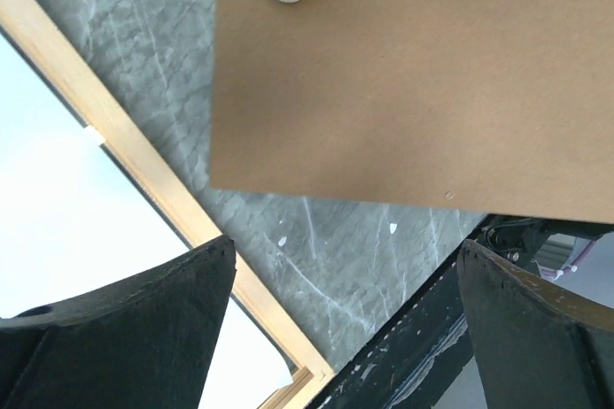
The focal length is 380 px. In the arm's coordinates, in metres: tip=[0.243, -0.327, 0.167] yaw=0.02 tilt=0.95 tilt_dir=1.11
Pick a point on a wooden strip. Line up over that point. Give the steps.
Wooden strip: at (16, 11)
Where the gripper would land: (238, 208)
Offset right in the picture ~ -0.115 m
Offset up in the picture ~ 0.108 m
Picture right, in the arm's axes = (cos(yaw), sin(yaw)) = (cos(0.02), sin(0.02)) = (1.000, 0.020)
Picture up, in the arm's axes = (-sin(yaw), cos(yaw)) = (-0.020, 1.000)
Move = offset right * picture right + offset up * picture up = -0.115 * (1.000, 0.020) + 0.108 * (-0.020, 1.000) = (-0.117, 0.106) m
Target = tip + move = (0.243, -0.327) + (-0.117, 0.106) = (0.126, -0.221) m
Distance to move = sqrt((-0.117)**2 + 0.106**2) = 0.158 m
Lined up before the move (within 0.02 m)? 0.158 >= 0.02, so no
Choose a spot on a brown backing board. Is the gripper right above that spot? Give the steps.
Brown backing board: at (499, 99)
Where the gripper would land: (238, 208)
Offset right in the picture ~ 0.119 m
Offset up in the picture ~ 0.073 m
Picture right, in the arm's axes = (cos(yaw), sin(yaw)) = (cos(0.02), sin(0.02)) = (1.000, 0.020)
Picture up, in the arm's axes = (-sin(yaw), cos(yaw)) = (-0.020, 1.000)
Move = offset right * picture right + offset up * picture up = 0.119 * (1.000, 0.020) + 0.073 * (-0.020, 1.000) = (0.118, 0.075) m
Target = tip + move = (0.243, -0.327) + (0.118, 0.075) = (0.361, -0.252) m
Distance to move = sqrt(0.118**2 + 0.075**2) = 0.140 m
Lined up (within 0.02 m)? 0.140 >= 0.02, so no
